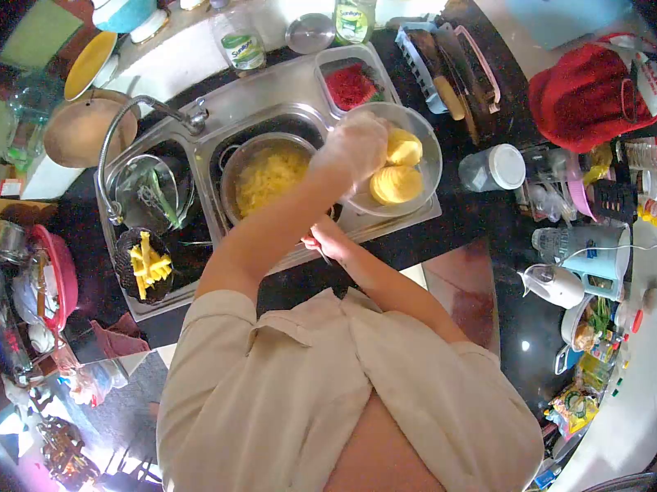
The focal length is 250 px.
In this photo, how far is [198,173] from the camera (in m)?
0.533

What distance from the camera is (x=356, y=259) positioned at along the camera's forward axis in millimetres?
474

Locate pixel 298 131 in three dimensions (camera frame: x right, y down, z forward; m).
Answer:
(-0.070, -0.269, 0.549)

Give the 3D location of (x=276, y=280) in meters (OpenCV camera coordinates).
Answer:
(-0.108, 0.072, 0.513)

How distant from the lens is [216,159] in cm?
55.6

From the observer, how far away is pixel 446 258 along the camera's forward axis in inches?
45.06

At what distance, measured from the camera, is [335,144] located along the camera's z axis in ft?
1.136

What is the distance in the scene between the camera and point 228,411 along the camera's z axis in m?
0.153

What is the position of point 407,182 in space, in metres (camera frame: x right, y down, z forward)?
(0.130, -0.107, 0.398)

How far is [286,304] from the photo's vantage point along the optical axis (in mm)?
515

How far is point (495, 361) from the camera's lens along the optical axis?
0.851ft

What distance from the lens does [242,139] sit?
1.789 ft
